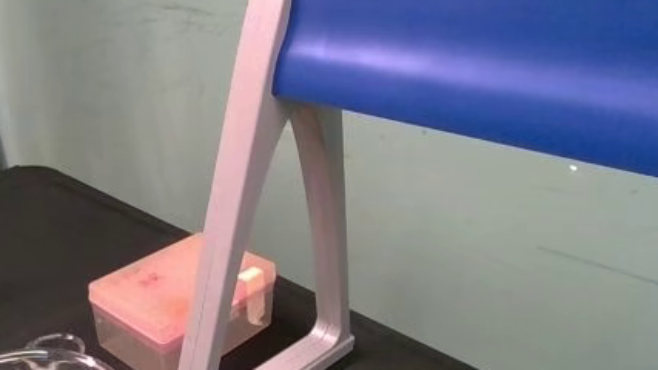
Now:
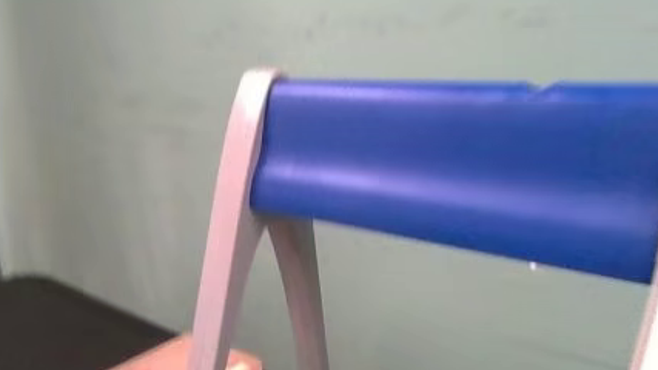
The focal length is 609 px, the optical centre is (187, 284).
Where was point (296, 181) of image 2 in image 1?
[328, 62]
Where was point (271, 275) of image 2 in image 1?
[287, 171]
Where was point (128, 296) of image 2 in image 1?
[137, 191]
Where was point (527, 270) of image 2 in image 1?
[567, 172]
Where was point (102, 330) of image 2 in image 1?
[108, 227]
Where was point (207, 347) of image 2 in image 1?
[218, 252]
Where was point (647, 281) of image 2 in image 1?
out of view
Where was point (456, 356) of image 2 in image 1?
[478, 263]
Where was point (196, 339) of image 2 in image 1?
[207, 240]
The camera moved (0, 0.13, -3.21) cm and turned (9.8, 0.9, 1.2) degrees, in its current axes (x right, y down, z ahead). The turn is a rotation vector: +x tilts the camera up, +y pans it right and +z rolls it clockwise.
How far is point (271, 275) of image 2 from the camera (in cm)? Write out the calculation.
Same point in image 1: (287, 171)
Lens distortion: small
Corrected for the turn = (287, 171) rotated by (-9.8, -0.9, -1.2) degrees = (274, 275)
Disparity in x = 274 - 271 = 3 px, too small to triangulate
Depth by eye: about 90.2 cm
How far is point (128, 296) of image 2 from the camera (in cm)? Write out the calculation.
Same point in image 1: (137, 191)
Lens distortion: small
Corrected for the turn = (137, 191) rotated by (-9.8, -0.9, -1.2) degrees = (127, 297)
Disparity in x = 127 - 128 = -1 px, too small to triangulate
Depth by eye: about 123.4 cm
